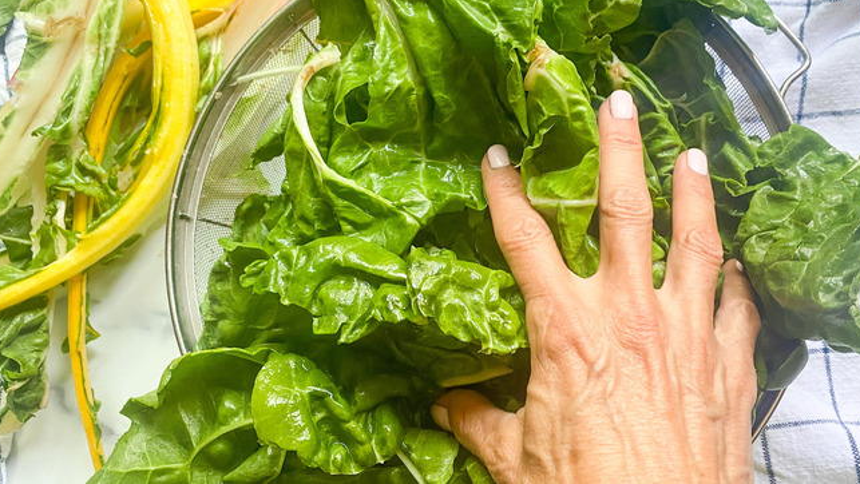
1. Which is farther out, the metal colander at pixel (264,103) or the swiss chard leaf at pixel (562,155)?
metal colander
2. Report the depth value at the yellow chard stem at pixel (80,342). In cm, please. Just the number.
46.4
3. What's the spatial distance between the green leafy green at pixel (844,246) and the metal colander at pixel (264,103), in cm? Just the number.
26.0
